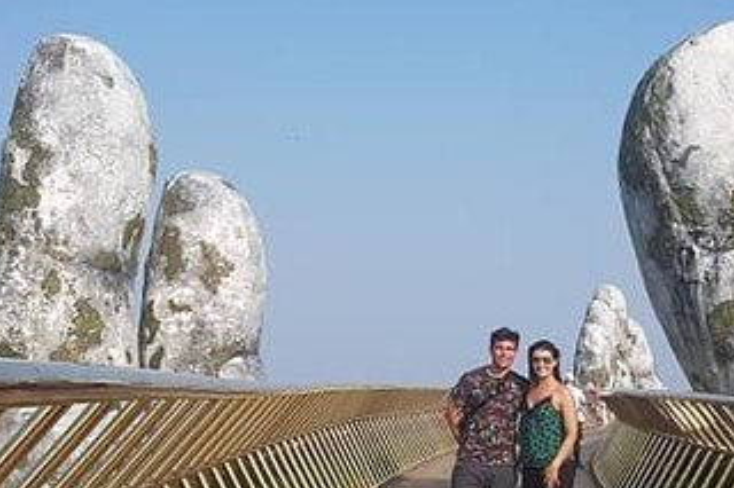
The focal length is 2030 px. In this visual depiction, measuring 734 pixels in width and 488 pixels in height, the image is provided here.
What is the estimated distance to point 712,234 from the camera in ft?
63.0

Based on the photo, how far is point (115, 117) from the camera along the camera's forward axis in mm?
33794

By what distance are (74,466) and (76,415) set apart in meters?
0.45

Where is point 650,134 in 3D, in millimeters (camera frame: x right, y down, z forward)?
(2705, -1049, 19608)

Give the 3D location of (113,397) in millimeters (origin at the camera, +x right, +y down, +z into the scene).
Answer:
(-702, 425, 5586)

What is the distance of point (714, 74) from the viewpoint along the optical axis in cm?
1936

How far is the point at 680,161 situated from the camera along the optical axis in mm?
19327

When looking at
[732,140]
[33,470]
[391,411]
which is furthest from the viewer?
[391,411]

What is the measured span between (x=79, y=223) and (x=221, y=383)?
23.9 meters

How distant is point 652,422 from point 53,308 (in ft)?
43.4

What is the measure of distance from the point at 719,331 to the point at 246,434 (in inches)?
323

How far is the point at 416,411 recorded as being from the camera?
124 feet

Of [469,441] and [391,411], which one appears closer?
[469,441]

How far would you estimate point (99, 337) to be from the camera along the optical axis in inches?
1258

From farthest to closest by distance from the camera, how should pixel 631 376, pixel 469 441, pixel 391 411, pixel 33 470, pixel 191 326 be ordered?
pixel 631 376
pixel 191 326
pixel 391 411
pixel 469 441
pixel 33 470

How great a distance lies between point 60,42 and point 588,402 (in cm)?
2955

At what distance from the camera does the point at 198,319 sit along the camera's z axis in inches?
1484

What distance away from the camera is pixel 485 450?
12.9m

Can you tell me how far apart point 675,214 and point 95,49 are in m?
16.8

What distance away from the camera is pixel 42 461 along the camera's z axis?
5361mm

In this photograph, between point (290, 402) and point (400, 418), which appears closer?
point (290, 402)

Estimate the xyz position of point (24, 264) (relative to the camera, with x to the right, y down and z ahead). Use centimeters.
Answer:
(-549, 33, 3232)

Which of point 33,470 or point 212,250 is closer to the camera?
point 33,470
